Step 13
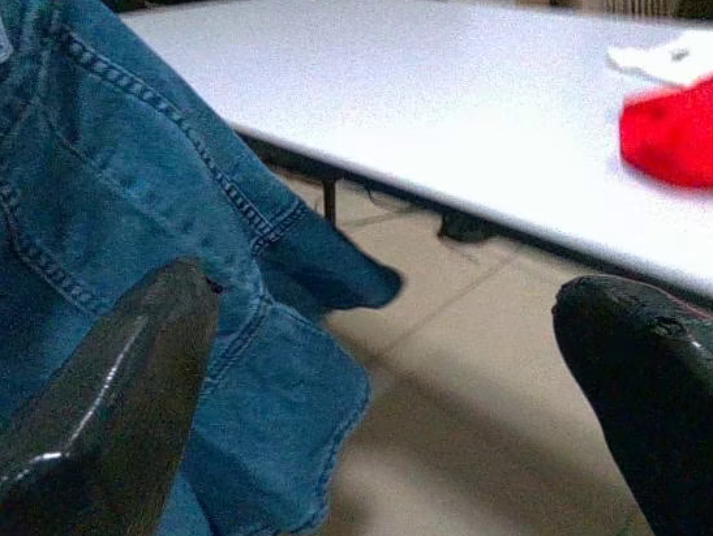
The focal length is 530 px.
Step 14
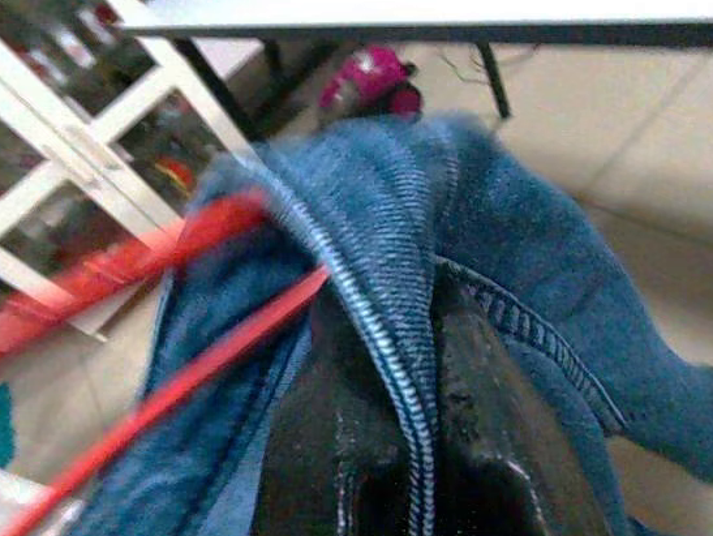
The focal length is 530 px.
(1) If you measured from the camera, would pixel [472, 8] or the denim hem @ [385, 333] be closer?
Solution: The denim hem @ [385, 333].
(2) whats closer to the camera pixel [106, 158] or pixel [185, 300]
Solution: Pixel [185, 300].
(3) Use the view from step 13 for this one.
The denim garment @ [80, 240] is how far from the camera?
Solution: 223 millimeters.
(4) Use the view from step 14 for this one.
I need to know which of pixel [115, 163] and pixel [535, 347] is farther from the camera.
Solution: Pixel [115, 163].
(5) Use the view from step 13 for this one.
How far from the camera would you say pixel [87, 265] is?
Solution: 227 millimeters.
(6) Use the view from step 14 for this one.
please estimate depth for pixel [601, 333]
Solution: 138 millimeters.
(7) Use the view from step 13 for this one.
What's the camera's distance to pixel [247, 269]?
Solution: 278 millimeters.
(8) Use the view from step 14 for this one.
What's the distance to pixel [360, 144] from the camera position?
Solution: 83 millimeters.
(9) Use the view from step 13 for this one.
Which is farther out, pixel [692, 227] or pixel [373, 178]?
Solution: Pixel [373, 178].
